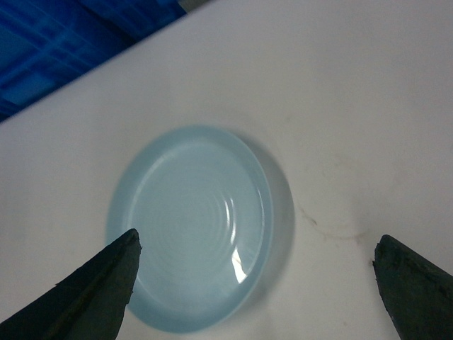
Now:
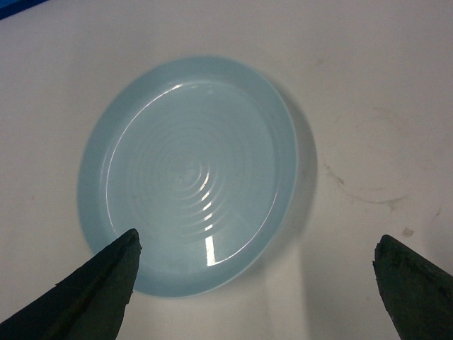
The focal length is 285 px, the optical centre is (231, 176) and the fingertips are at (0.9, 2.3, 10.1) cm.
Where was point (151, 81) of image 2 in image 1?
[157, 147]
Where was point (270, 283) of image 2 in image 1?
[265, 314]
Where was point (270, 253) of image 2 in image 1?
[262, 288]
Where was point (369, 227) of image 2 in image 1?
[340, 260]
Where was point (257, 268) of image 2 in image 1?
[253, 301]
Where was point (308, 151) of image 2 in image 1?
[286, 197]
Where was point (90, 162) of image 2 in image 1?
[115, 219]
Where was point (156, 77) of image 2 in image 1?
[161, 143]
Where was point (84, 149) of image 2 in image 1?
[109, 210]
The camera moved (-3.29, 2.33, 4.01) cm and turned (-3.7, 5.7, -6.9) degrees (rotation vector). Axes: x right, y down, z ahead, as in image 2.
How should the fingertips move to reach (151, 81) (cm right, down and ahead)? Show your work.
Same point in image 1: (157, 147)
Lens distortion: small
Without the rotation = (157, 147) rotated by (3.7, -5.7, 6.9) degrees = (130, 116)
Disparity in y = 116 − 81 = 35 px
Pixels from centre = 116 − 176 = -60 px
Depth = (focal length × move down − pixels from centre × move ahead) / disparity = (285 × 2.33 − (-60) × 4.01) / 35 = (664.05 − (-240.6)) / 35 = 904.65 / 35 = 25.8 cm
Right of the camera ≈ -7.3 cm
Down from the camera ≈ -8.8 cm
Offset = (right, down, depth) − fingertips = (-7.3, -8.8, 25.8) − (0.9, 2.3, 10.1) = (-8.2, -11.1, 15.7) cm
If I closed now, would that point be between the fingertips? no
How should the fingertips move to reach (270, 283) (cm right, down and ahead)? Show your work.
Same point in image 1: (265, 314)
Lens distortion: small
Without the rotation = (265, 314) rotated by (3.7, -5.7, 6.9) degrees = (221, 293)
Disparity in x = 221 − 270 = -49 px
Pixels from centre = 221 − 231 = -10 px
Depth = (focal length × move right − pixels from centre × move ahead) / disparity = (285 × (-3.29) − (-10) × 4.01) / (-49) = (-937.65 − (-40.1)) / (-49) = -897.55 / (-49) = 18.3 cm
Right of the camera = (x − centre x) × depth / focal length = (270 − 231) × 18.3 / 285 = 2.5 cm
Down from the camera = (y − centre y) × depth / focal length = (283 − 176) × 18.3 / 285 = 6.9 cm
Offset = (right, down, depth) − fingertips = (2.5, 6.9, 18.3) − (0.9, 2.3, 10.1) = (1.6, 4.6, 8.2) cm
If I closed now, would that point be between the fingertips? no
